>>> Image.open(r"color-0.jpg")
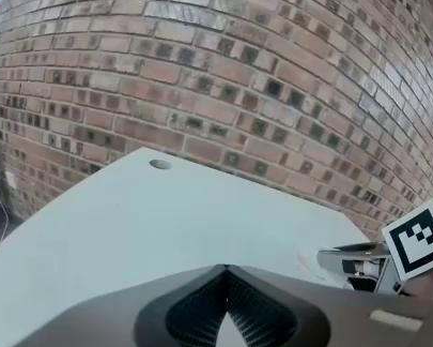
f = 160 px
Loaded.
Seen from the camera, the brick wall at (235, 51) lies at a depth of 39 centimetres.
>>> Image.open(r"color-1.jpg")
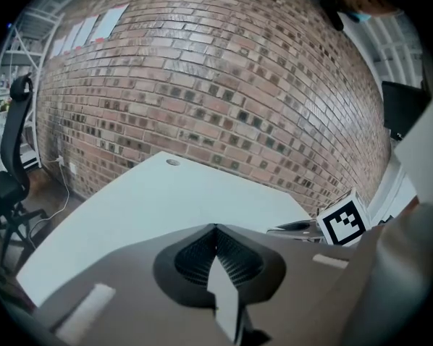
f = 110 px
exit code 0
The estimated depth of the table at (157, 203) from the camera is 22 centimetres.
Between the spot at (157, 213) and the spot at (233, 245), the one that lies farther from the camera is the spot at (157, 213).
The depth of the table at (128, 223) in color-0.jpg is 20 centimetres.
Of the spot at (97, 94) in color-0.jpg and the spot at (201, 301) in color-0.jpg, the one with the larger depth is the spot at (97, 94) in color-0.jpg.
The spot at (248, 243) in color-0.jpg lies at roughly 24 centimetres from the camera.
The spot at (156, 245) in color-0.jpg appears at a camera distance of 18 centimetres.
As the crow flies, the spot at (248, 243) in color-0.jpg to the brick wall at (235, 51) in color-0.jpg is 47 centimetres.
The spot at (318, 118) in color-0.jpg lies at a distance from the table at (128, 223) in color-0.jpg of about 56 centimetres.
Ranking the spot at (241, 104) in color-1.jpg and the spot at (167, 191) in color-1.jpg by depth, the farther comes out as the spot at (241, 104) in color-1.jpg.
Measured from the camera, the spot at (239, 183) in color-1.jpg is 51 centimetres away.
